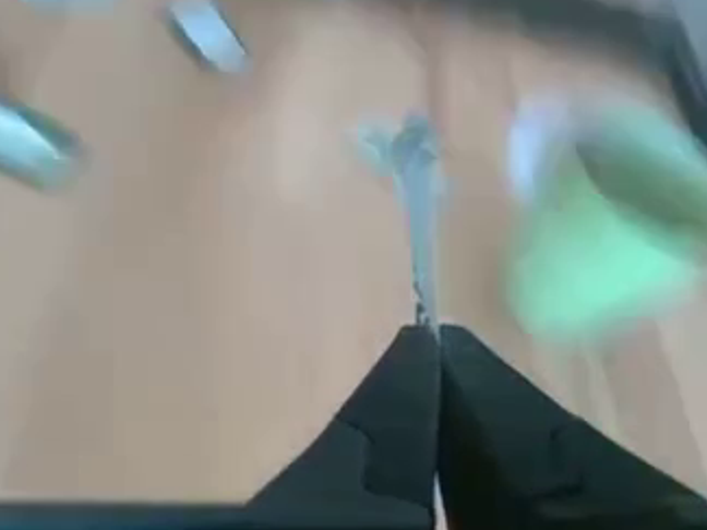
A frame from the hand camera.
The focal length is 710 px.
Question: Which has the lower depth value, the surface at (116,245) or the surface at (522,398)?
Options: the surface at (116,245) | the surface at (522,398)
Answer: the surface at (522,398)

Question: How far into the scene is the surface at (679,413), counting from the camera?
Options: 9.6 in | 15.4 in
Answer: 15.4 in

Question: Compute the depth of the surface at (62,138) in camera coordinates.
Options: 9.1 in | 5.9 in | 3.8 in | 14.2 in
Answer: 14.2 in

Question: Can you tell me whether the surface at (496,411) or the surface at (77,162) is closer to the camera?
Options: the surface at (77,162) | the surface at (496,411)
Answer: the surface at (496,411)

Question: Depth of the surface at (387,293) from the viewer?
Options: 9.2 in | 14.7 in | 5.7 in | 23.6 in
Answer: 14.7 in

